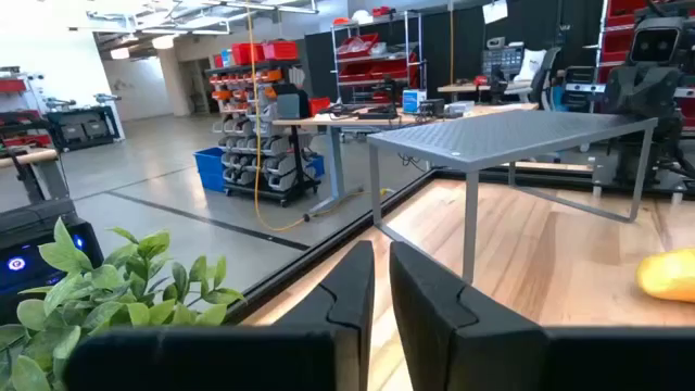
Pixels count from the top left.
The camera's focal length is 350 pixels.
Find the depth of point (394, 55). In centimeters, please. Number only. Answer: 479.2
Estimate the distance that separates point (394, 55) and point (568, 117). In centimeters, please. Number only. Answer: 466.8
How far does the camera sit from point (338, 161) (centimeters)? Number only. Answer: 299.3
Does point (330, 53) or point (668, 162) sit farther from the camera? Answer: point (330, 53)
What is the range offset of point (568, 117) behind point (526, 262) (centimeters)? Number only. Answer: 7.1
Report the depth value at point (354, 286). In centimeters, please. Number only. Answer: 7.4
